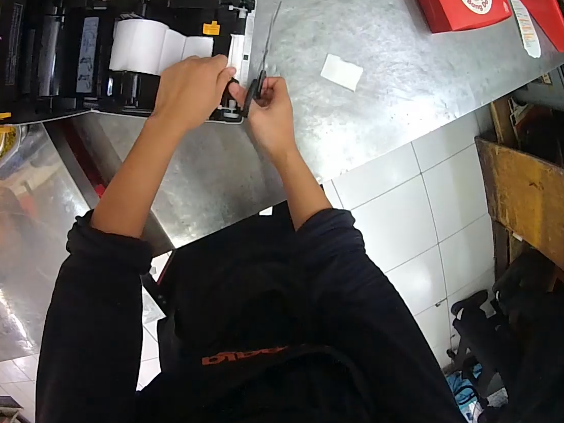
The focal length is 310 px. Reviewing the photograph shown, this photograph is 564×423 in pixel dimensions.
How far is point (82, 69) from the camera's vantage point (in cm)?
33.6

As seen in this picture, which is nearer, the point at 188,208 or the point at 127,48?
the point at 127,48

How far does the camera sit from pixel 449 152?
1.27m

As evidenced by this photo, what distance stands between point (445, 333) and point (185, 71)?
2.06 meters

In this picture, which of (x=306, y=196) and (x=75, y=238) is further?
(x=306, y=196)

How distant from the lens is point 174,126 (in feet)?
0.98

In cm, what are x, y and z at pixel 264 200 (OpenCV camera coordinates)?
(-2.8, -1.8, 50.1)

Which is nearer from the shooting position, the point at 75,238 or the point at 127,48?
the point at 75,238

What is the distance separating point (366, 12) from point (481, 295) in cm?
178.5

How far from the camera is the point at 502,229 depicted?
1313 millimetres

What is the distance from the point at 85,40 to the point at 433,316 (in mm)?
1994

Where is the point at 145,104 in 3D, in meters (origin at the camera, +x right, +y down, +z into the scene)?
(-0.163, -0.131, 0.338)

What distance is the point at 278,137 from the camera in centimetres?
36.9

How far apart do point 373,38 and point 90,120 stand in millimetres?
484

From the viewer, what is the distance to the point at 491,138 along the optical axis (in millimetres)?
1136

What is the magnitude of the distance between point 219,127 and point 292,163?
15.5 centimetres

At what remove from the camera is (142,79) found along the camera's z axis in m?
0.33

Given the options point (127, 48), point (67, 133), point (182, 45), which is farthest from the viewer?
point (67, 133)

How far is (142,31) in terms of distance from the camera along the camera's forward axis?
0.952 feet

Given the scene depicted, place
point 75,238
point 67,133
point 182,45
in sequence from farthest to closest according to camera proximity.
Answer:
point 67,133 → point 182,45 → point 75,238

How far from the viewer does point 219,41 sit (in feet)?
1.13

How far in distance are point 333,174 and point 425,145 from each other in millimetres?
947

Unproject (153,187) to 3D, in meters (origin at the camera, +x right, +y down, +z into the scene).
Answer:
(-0.129, -0.024, 0.296)
